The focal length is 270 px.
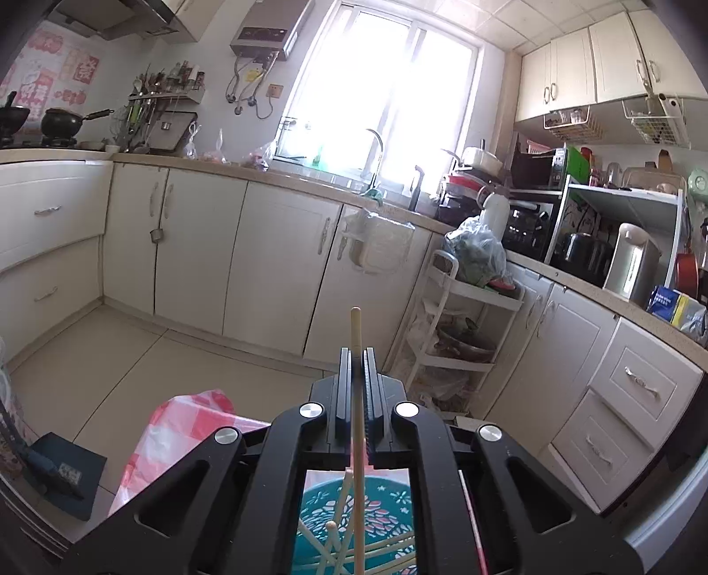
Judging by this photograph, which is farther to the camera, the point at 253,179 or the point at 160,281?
the point at 160,281

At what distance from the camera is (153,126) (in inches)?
41.39

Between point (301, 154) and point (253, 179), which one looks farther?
point (301, 154)

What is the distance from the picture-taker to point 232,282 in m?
1.019

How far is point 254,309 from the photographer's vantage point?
1065 mm

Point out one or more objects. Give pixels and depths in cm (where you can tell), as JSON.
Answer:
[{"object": "basket", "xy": [401, 504], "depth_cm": 15.6}, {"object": "chopstick", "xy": [357, 438]}]

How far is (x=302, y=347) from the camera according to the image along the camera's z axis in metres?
1.138

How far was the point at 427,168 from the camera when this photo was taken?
59.44 inches

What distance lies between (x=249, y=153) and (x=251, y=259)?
1.999ft

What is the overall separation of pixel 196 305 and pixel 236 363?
0.303 metres

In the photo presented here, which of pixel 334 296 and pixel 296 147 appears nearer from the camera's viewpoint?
pixel 334 296

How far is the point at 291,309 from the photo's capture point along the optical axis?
1075mm

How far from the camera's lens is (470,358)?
36.33 inches

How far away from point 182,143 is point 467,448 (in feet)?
5.562

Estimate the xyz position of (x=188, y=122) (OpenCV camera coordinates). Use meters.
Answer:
(-0.940, -0.950, 1.142)

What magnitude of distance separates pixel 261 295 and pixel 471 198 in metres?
1.071

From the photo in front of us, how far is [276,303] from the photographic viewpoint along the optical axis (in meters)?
1.063

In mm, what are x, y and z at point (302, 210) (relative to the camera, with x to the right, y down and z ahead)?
(-181, -283, 959)
